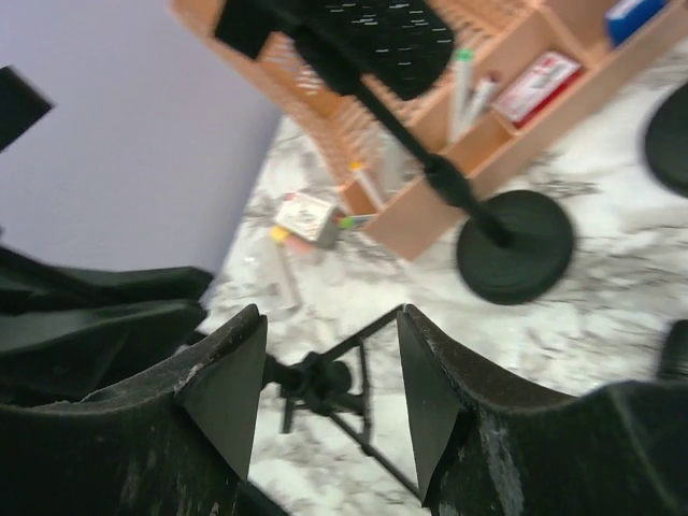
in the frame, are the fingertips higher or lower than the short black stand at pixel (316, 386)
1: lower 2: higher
2
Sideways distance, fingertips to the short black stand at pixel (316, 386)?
Left 1.4 centimeters
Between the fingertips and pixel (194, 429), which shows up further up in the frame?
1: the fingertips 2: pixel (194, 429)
1
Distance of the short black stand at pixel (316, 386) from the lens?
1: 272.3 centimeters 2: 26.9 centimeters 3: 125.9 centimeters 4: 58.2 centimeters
2
